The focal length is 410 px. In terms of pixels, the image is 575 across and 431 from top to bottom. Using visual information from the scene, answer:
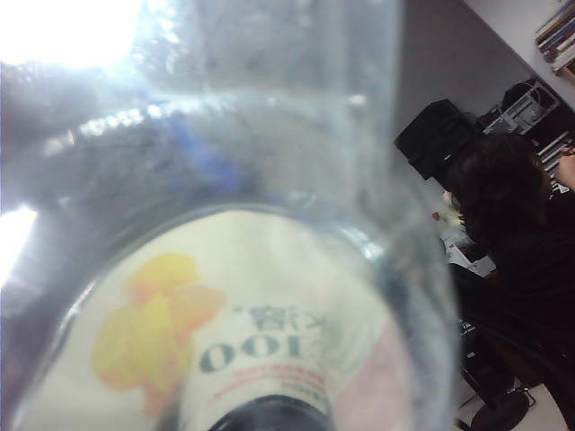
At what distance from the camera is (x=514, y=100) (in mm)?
2942

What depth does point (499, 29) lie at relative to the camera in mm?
2766

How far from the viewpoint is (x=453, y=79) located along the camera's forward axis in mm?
3081

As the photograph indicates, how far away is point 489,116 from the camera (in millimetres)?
3079

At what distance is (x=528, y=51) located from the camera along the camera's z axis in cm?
269.0

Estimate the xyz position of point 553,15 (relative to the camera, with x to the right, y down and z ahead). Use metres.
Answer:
(1.607, -1.222, 2.505)

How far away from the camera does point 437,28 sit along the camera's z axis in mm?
3010

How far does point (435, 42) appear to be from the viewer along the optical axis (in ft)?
9.976

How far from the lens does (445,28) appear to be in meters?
2.995

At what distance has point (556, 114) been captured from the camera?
2826 millimetres
